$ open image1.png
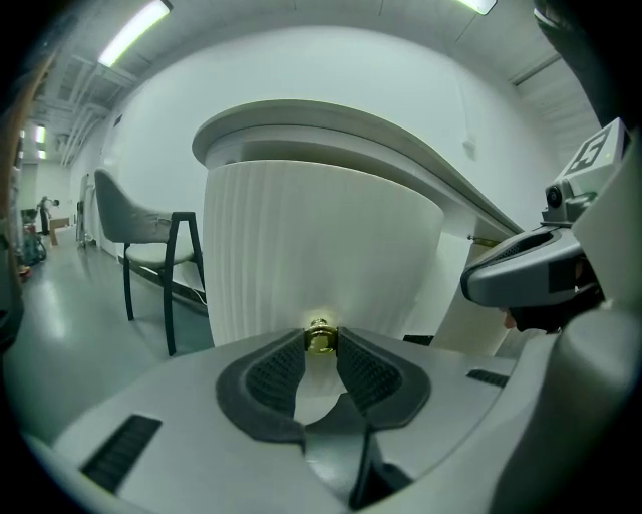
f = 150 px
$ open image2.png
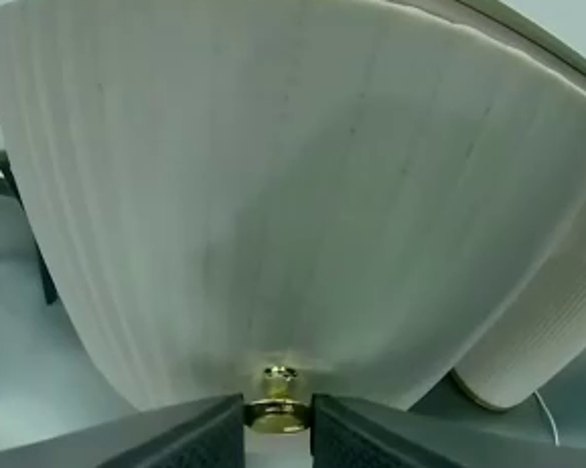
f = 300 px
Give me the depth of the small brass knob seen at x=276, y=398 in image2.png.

The scene depth at the small brass knob seen at x=276, y=398 in image2.png is 9.9 cm.

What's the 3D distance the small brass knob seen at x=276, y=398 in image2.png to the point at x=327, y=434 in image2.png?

The segment joining the small brass knob seen at x=276, y=398 in image2.png and the point at x=327, y=434 in image2.png has a length of 2.1 cm.

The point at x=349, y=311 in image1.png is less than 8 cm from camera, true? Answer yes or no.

No.

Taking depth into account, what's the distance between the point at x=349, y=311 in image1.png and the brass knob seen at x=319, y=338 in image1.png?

Measured in 3D, the distance from the point at x=349, y=311 in image1.png to the brass knob seen at x=319, y=338 in image1.png is 3.6 cm.

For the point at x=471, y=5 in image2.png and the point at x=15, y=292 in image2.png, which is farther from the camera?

Of the point at x=471, y=5 in image2.png and the point at x=15, y=292 in image2.png, the camera is farther from the point at x=15, y=292 in image2.png.

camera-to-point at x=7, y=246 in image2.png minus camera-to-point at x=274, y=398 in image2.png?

The difference in camera distance, the point at x=7, y=246 in image2.png minus the point at x=274, y=398 in image2.png, is 79.1 cm.

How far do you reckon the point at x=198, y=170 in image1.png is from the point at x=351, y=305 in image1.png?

Measured in 3D, the distance from the point at x=198, y=170 in image1.png to the point at x=351, y=305 in image1.png is 114.5 cm.

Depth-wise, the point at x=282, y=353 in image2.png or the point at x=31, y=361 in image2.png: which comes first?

Of the point at x=282, y=353 in image2.png and the point at x=31, y=361 in image2.png, the one in front from the camera's view is the point at x=282, y=353 in image2.png.

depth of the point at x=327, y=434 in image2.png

The depth of the point at x=327, y=434 in image2.png is 9.0 cm.

